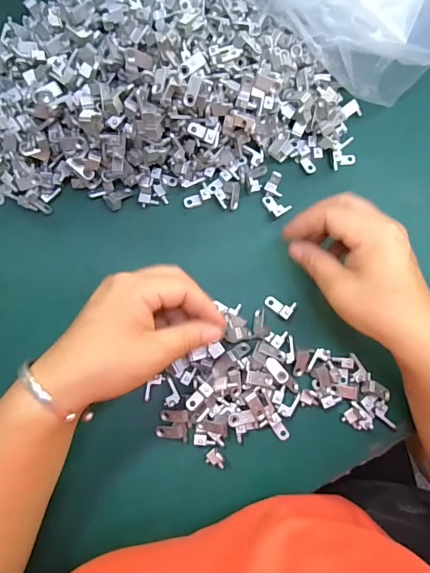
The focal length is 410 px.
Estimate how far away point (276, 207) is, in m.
0.35
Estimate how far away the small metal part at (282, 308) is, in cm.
33.9
